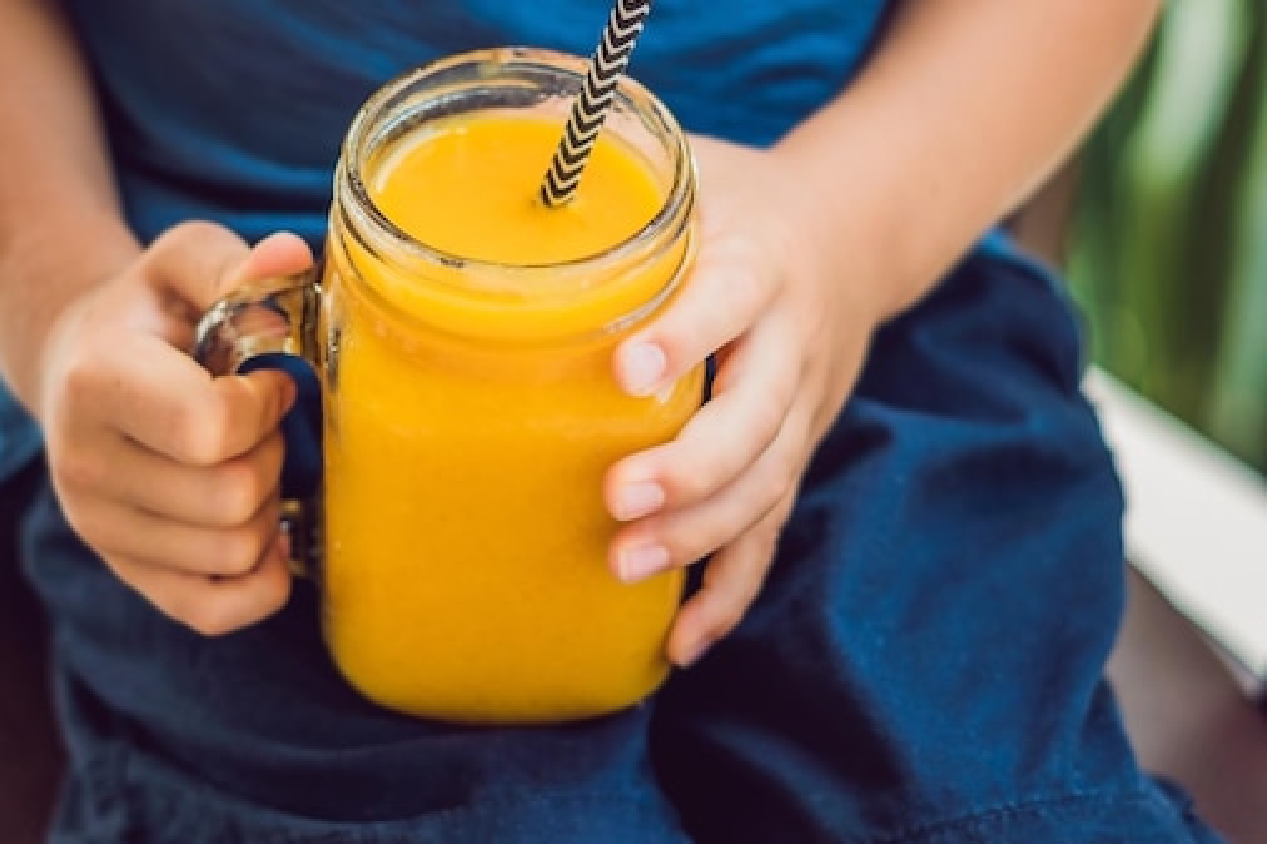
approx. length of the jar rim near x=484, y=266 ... 2.8 inches
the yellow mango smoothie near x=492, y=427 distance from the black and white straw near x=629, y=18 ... 3.5 inches
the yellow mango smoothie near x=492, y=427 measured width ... 2.8 inches
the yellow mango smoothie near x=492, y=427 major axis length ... 4.9 inches
